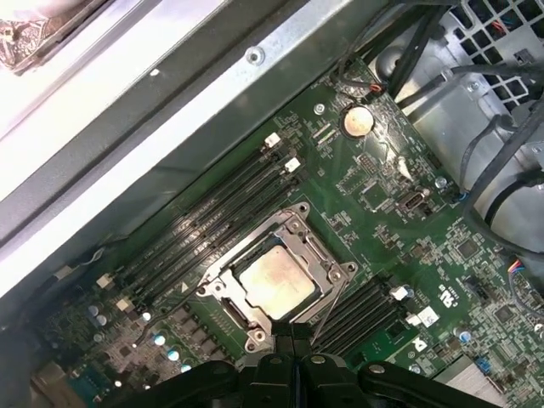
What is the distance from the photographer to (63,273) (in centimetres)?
19.9

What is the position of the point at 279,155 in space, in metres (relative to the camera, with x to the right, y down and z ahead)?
(0.005, -0.034, 0.223)

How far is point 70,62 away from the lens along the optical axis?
0.831ft

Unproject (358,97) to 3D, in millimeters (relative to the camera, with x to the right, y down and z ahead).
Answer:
(61, -78, 236)

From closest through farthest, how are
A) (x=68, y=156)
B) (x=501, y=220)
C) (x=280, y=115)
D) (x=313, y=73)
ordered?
(x=68, y=156) → (x=313, y=73) → (x=280, y=115) → (x=501, y=220)

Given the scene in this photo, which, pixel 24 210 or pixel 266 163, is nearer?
pixel 24 210

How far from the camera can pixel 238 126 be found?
0.192 meters

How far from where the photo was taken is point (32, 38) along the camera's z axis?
0.807ft

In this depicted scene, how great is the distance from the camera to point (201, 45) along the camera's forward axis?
8.5 cm

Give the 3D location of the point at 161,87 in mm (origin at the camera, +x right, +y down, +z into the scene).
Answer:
(-28, -31, 86)

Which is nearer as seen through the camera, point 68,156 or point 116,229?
point 68,156

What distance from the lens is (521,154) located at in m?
0.251

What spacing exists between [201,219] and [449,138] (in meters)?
0.195

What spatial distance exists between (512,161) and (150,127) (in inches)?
10.63

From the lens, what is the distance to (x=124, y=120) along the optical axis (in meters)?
0.087

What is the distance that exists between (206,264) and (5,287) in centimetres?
15.6

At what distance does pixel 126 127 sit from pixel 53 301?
21.6 cm

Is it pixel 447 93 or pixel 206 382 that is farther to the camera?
pixel 447 93

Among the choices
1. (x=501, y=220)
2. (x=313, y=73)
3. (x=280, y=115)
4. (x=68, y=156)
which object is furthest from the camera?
(x=501, y=220)

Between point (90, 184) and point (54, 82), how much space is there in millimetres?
222

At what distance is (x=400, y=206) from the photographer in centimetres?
24.4

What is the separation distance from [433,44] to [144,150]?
246 mm

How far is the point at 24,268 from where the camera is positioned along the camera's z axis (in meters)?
0.091
